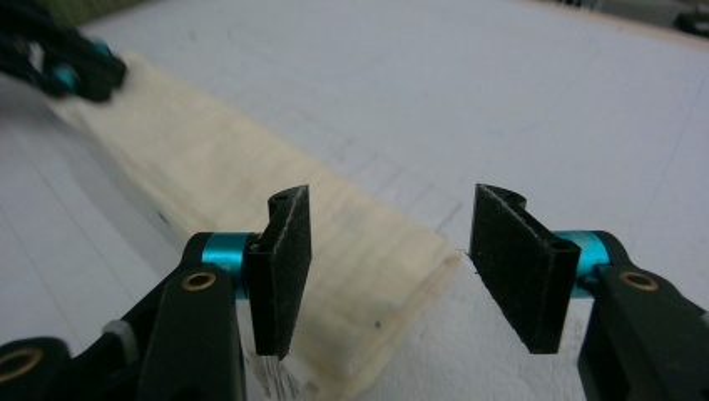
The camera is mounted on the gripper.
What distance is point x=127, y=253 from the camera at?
17.8 cm
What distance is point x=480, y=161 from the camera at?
21.3 cm
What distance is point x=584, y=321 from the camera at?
14.7 cm
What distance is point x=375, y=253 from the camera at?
14.0 cm
